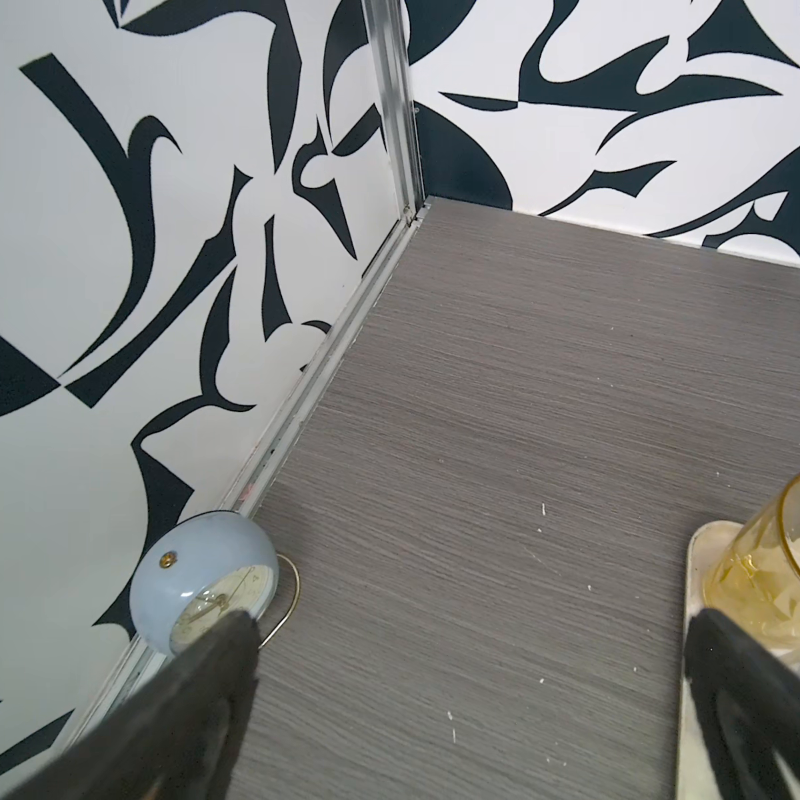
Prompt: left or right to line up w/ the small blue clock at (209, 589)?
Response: left

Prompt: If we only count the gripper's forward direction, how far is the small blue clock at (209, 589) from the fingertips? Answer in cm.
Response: 13.7

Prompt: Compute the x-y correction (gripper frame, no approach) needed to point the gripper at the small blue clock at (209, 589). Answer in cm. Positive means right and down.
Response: -16.0, 14.7

